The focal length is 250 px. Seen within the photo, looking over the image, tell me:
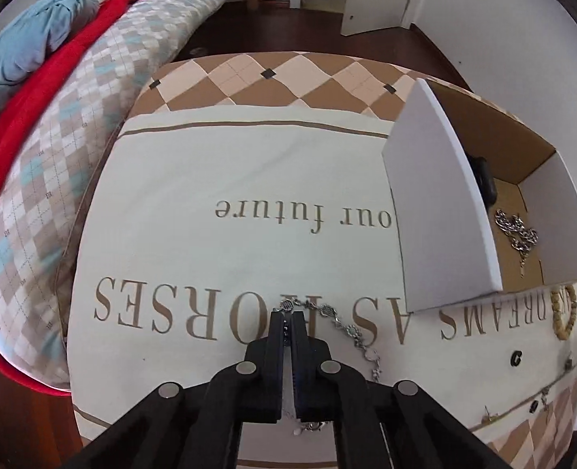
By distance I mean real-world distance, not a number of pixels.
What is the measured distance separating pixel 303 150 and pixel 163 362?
16.5 centimetres

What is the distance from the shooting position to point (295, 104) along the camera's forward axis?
0.620 feet

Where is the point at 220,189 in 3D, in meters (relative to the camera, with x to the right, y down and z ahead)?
(-0.044, -0.030, 0.156)

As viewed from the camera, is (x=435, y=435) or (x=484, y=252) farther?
(x=484, y=252)

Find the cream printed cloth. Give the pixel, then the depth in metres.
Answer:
(242, 172), 0.161 metres

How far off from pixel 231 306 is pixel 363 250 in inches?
3.29

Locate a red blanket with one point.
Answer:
[4, 140]

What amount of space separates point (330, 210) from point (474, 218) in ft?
0.293

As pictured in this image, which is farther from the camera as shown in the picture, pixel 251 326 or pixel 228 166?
pixel 228 166

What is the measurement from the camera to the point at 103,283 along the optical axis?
0.421 ft

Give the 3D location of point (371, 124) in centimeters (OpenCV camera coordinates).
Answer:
(6.9, -9.3, 18.6)

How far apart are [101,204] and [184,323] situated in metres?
0.115

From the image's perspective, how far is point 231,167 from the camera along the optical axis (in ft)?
0.534

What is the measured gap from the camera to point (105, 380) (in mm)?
105

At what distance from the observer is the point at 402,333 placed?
127 millimetres

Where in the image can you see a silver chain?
(357,337)

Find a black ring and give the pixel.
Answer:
[516, 358]

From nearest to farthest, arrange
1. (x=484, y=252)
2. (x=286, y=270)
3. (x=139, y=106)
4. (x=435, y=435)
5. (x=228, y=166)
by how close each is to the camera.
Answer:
(x=435, y=435)
(x=484, y=252)
(x=286, y=270)
(x=228, y=166)
(x=139, y=106)

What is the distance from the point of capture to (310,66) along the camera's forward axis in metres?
0.214

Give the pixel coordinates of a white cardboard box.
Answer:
[441,221]

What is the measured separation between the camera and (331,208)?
15.4 cm

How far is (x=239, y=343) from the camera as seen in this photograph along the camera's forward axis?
12.2cm
